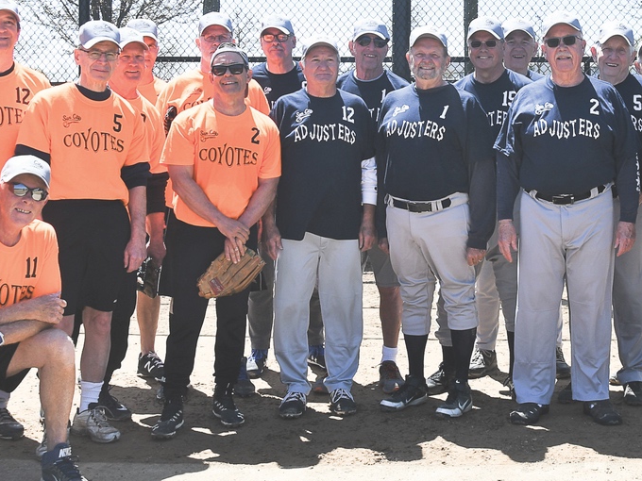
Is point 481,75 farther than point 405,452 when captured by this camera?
Yes

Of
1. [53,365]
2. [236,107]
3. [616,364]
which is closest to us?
[53,365]

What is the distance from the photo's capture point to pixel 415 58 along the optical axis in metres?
5.28

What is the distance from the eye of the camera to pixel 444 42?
5262 millimetres

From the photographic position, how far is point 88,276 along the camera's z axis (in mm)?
4925

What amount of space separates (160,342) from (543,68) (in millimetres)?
4411

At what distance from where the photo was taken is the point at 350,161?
5.35 metres

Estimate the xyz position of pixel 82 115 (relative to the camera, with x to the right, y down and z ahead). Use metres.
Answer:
(-1.18, -0.62, 4.81)

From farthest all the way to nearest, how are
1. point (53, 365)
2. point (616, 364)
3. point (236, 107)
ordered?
point (616, 364) > point (236, 107) > point (53, 365)

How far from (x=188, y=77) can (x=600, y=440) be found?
3325 millimetres

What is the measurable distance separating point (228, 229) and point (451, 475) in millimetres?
1724

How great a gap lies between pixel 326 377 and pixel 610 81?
2.53 metres

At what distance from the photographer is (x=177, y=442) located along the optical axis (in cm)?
504

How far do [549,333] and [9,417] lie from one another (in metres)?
2.93

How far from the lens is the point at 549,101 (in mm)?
5011

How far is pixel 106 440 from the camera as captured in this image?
5035 mm

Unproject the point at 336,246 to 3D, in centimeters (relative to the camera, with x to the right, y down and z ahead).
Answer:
(9, 3, 541)

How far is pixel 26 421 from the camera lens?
17.8ft

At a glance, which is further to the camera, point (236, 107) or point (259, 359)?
point (259, 359)

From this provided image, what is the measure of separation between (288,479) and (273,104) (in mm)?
2303

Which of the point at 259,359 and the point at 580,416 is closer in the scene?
the point at 580,416

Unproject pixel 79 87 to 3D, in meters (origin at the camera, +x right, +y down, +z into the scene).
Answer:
(-1.21, -0.77, 4.87)

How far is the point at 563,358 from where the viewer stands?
632 centimetres
